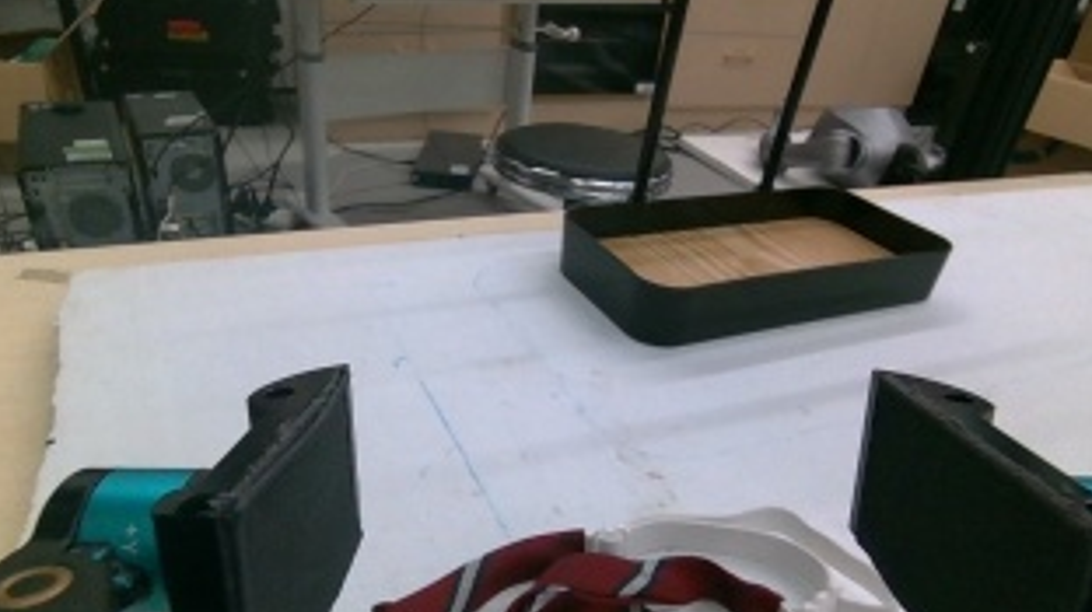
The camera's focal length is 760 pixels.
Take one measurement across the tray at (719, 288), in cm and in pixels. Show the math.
Physical span ≈ 20.5 cm
Edge pixels: (573, 280), (949, 249)
Span in the image = √((949 − 573)² + (280 − 249)²) = 377 px
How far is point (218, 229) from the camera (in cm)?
160.3
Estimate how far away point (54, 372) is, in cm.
31.7
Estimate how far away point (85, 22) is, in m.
2.324
